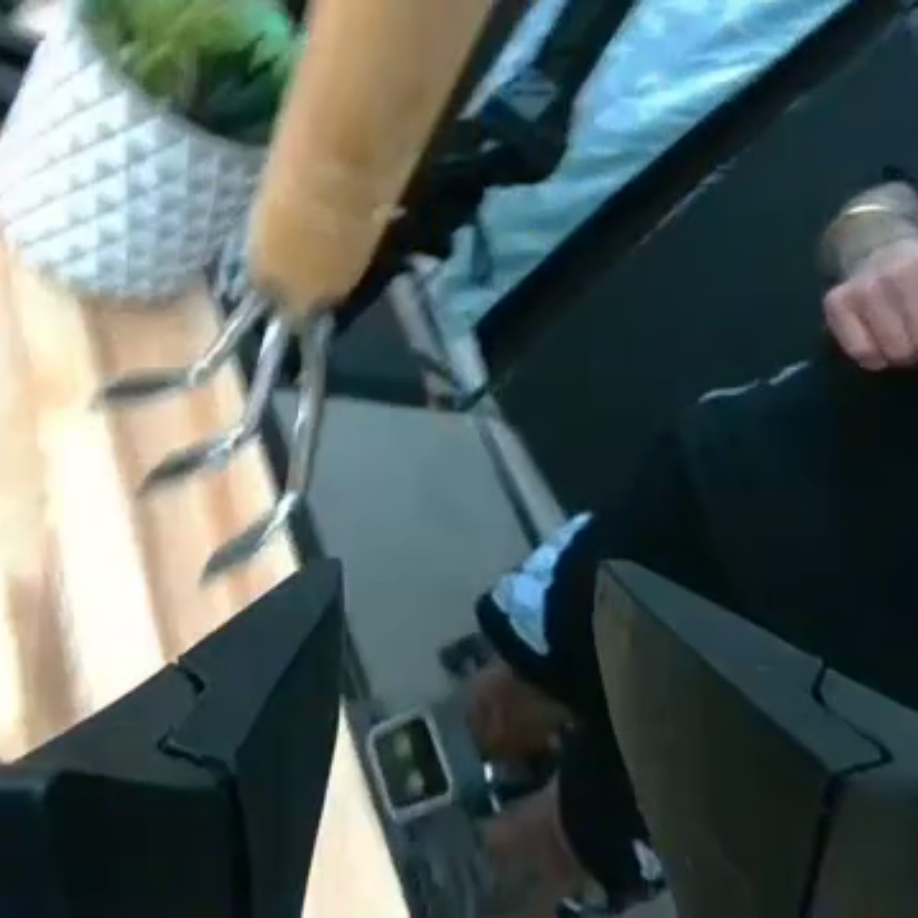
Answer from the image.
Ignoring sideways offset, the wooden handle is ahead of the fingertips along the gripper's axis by one centimetre.
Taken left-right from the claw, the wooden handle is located two centimetres to the left.
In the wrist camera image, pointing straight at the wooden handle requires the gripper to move up.
